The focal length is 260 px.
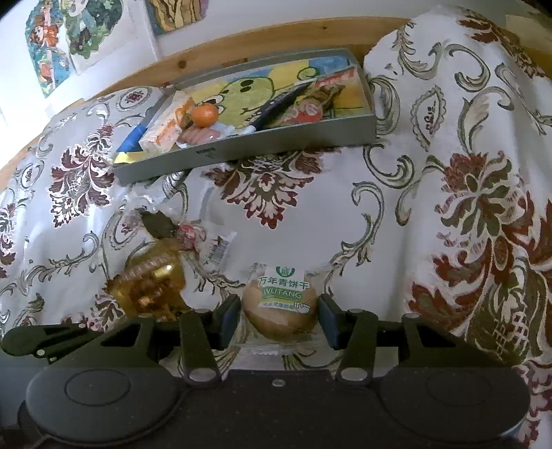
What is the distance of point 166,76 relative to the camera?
425 millimetres

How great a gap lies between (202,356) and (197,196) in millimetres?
232

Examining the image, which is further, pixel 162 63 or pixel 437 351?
pixel 162 63

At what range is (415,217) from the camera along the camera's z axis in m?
0.176

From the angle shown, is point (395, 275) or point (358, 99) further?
point (358, 99)

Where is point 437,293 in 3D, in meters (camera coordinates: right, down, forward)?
(0.098, 0.034, 0.135)

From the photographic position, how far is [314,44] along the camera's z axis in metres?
0.353

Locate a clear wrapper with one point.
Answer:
(281, 306)

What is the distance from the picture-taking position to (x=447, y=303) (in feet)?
0.433

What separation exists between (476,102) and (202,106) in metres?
0.310

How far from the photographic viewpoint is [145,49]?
429 mm

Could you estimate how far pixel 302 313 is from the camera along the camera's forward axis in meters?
0.130

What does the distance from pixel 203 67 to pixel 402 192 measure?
0.440 meters

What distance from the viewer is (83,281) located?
0.899 ft

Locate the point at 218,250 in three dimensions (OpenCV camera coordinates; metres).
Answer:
(-0.060, 0.012, 0.251)

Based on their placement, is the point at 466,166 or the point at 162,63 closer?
the point at 466,166

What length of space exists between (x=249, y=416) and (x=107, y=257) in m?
0.305

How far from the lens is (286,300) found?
13.5cm
